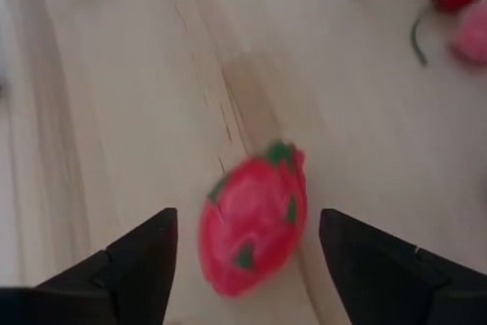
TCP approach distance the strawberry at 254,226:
2 cm.
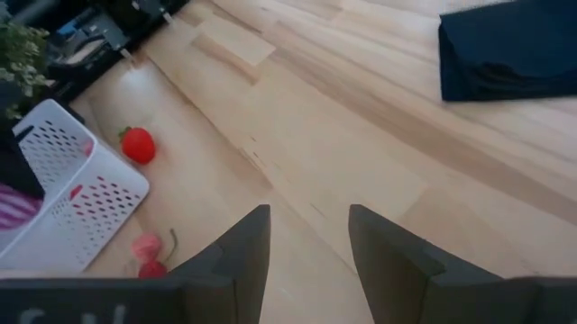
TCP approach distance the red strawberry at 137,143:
26 cm.
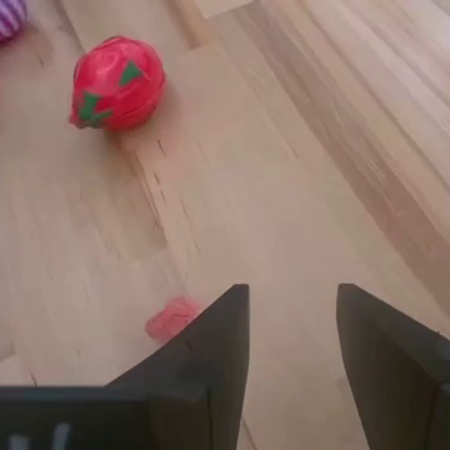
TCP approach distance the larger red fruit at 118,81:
15 cm.
